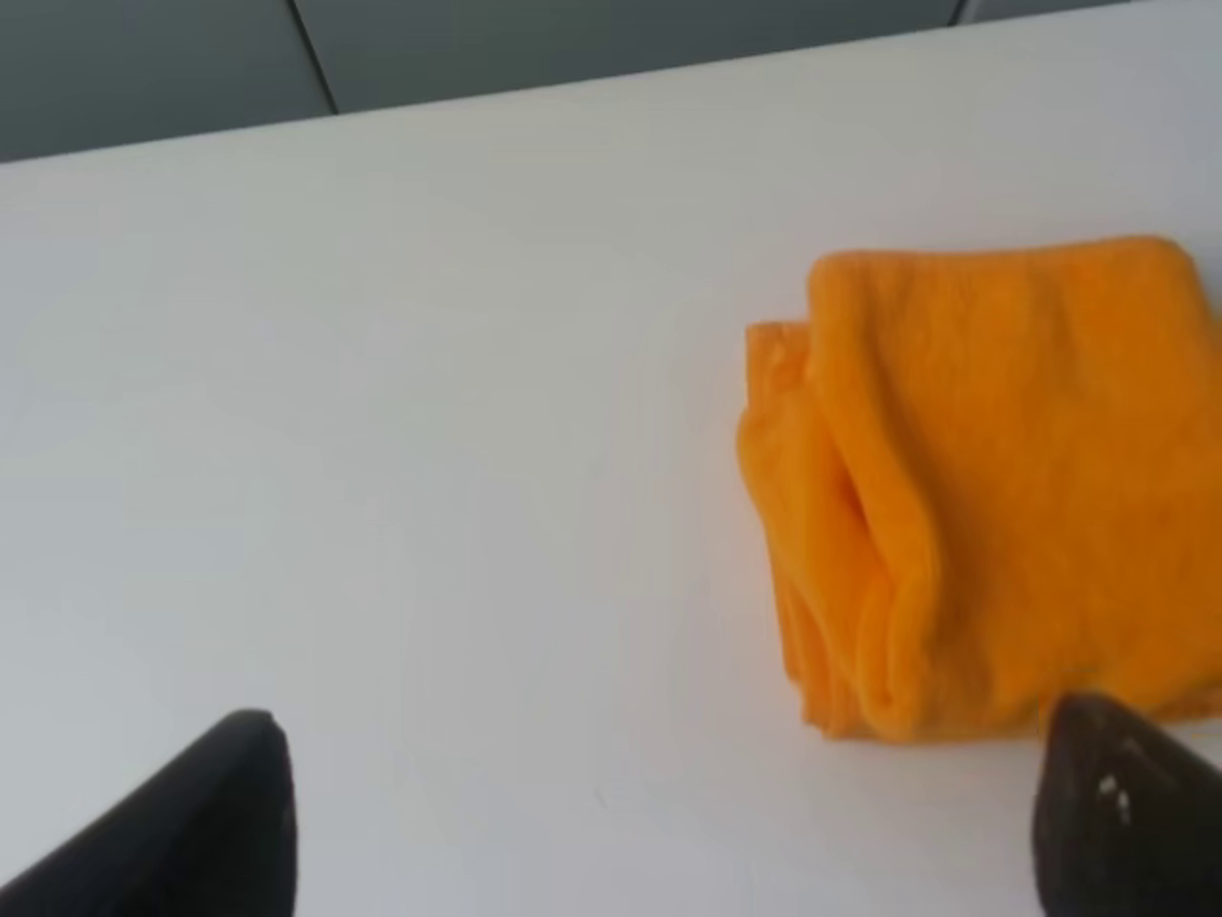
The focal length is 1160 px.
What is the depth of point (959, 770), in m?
0.42
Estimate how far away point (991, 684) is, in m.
0.37
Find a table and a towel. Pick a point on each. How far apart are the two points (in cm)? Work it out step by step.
Table: pixel (382, 421), depth ≈ 46.5 cm
Towel: pixel (993, 478), depth ≈ 40.2 cm
Offset across the image ≈ 22.4 cm
Depth offset = 46.5 − 40.2 = 6.3 cm
Straight-line distance = √(offset across the image² + depth offset²) = √(22.4² + 6.3²) = 23.3 cm
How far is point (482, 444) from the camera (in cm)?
46.3
